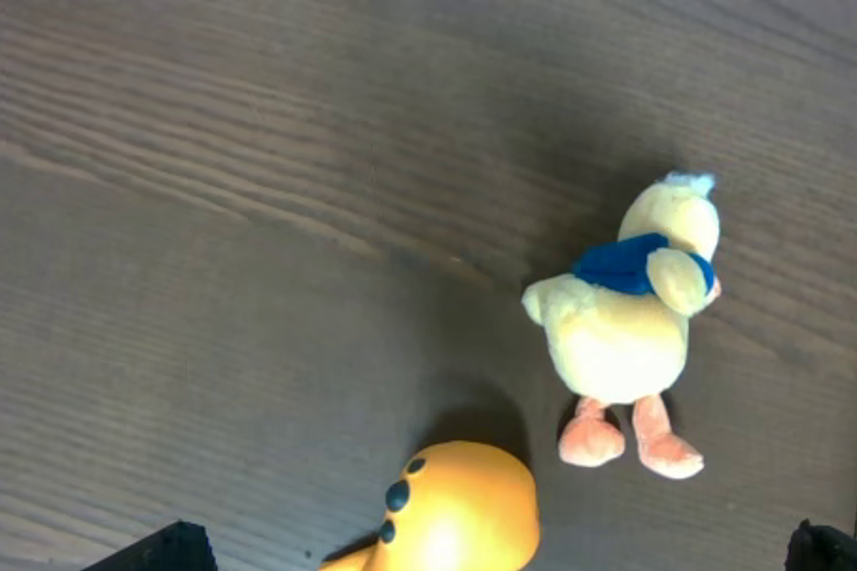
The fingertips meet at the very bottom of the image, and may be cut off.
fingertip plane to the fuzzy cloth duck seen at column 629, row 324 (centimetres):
17.2
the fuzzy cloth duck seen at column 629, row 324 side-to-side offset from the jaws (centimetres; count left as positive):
-5.8
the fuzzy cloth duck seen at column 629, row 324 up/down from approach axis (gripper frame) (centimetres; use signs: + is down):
3.9
